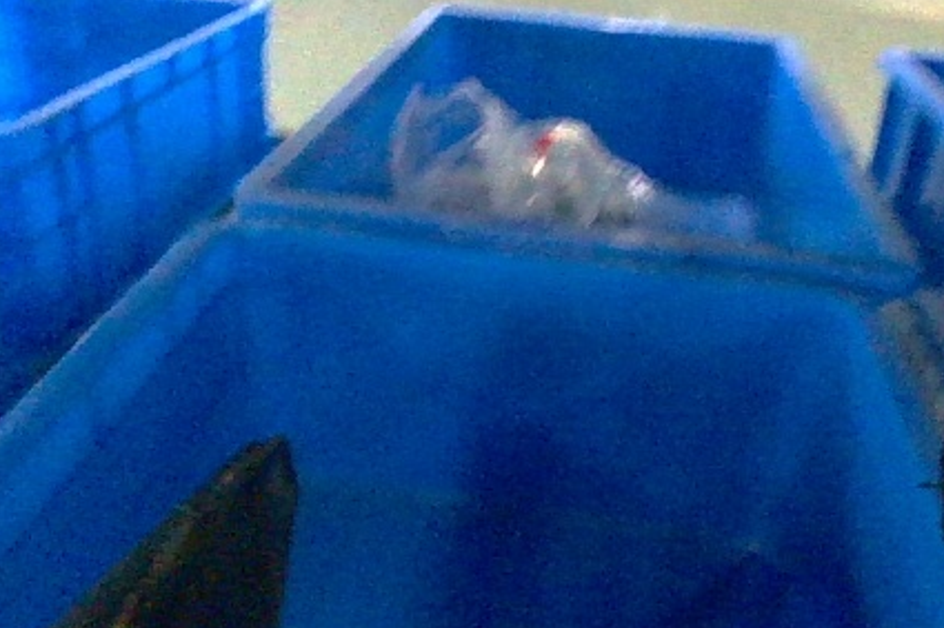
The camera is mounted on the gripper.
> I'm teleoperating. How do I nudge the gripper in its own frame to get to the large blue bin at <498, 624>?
0.023m left / 0.295m down / 0.208m forward
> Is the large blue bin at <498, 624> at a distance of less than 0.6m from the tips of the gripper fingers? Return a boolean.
True
